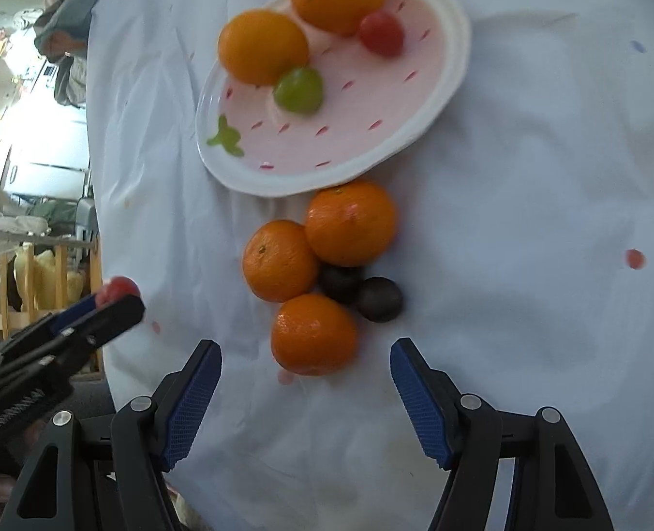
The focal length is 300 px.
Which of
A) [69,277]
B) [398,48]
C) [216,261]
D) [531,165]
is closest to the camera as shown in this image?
[531,165]

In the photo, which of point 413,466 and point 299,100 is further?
point 299,100

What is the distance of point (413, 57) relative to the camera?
5.52 inches

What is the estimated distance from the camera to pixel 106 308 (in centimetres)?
12.7

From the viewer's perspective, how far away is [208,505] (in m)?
0.166

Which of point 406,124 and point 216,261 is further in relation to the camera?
point 216,261

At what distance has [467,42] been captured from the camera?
0.102m

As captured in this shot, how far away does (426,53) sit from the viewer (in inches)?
5.28

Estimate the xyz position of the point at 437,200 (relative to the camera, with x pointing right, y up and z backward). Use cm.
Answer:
(5.2, 3.0, -13.2)

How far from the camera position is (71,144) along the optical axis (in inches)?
63.11

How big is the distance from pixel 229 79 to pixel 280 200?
122mm

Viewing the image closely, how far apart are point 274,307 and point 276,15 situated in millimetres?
186

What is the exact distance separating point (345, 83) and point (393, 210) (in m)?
0.097

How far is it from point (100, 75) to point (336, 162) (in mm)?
429

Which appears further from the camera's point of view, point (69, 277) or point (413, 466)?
point (69, 277)

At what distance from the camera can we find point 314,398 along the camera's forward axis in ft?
0.496

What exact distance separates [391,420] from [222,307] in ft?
0.419

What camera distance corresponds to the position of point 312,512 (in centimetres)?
13.1

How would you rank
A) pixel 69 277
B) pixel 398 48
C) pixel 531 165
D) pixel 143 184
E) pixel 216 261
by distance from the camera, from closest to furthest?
pixel 531 165 < pixel 398 48 < pixel 216 261 < pixel 143 184 < pixel 69 277

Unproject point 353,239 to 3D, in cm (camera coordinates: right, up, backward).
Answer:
(1.1, 1.1, -12.9)

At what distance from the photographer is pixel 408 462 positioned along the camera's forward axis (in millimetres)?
118

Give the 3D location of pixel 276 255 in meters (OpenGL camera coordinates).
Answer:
(-0.025, 0.005, -0.146)

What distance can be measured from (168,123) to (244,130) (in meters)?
0.100
